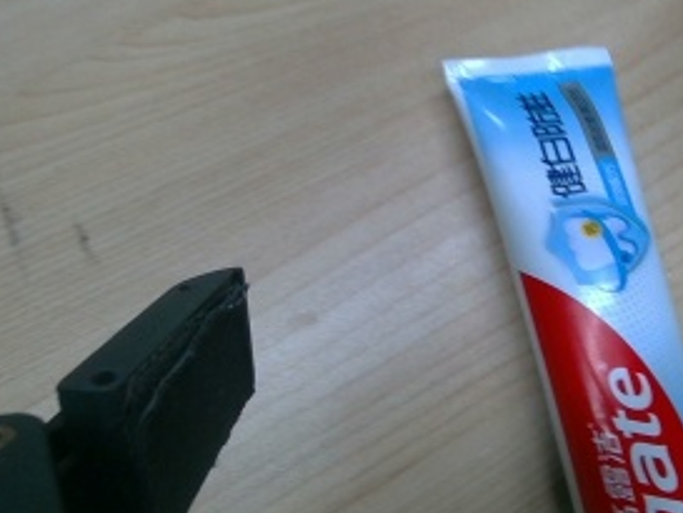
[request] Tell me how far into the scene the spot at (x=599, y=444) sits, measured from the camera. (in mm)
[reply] It's 133 mm away.
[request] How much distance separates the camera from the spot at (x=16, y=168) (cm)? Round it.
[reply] Maybe 20 cm.
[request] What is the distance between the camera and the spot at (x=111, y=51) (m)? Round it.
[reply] Somewhere near 0.21 m.
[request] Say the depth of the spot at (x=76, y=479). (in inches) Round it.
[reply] 3 in, roughly.
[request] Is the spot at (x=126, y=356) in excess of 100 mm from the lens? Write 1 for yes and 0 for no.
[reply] 0
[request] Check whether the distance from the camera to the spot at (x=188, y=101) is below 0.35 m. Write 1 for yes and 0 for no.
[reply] 1
